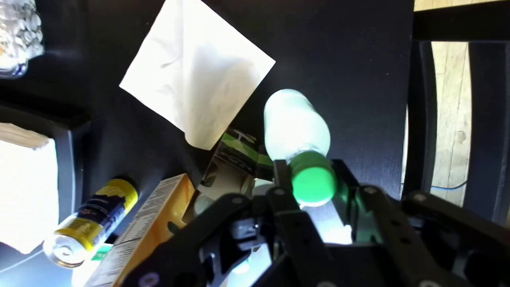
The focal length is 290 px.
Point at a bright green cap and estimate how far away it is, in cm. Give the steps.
Position in the image: (314, 179)
Opposite edges: (309, 151), (317, 206)
Span in pixels = sqrt((317 - 309)^2 + (206 - 151)^2) = 56 px
Real span: about 3.3 cm
Depth = focal length * real span / span in pixels = 290 * 3.3 / 56 = 17.1 cm
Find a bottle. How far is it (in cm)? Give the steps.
Position in the image: (298, 138)
Opposite edges: (267, 152), (330, 143)
Span in pixels = sqrt((330 - 267)^2 + (152 - 143)^2) = 64 px
Real span: about 4.6 cm
Depth = focal length * real span / span in pixels = 290 * 4.6 / 64 = 20.8 cm
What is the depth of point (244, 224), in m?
0.12
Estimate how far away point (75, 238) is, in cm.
37.4
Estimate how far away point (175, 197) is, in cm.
41.8
